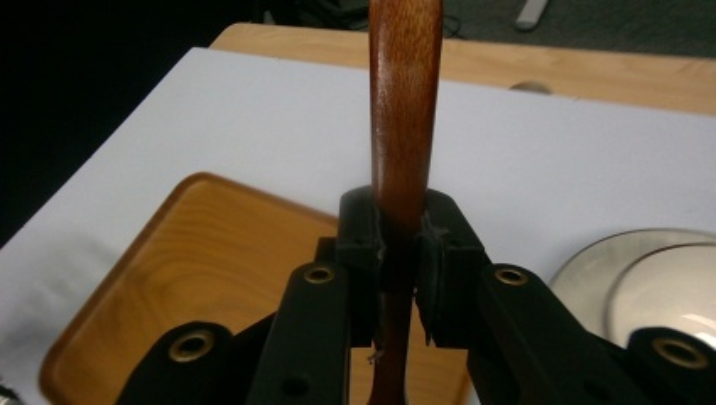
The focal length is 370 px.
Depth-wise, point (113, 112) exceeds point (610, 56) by 346 millimetres.
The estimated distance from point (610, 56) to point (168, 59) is 912 millimetres.
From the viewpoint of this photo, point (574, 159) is 343 millimetres away.
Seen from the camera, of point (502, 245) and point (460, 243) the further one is point (502, 245).
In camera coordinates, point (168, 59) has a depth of 896 millimetres.
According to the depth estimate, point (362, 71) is 486 millimetres from the camera.
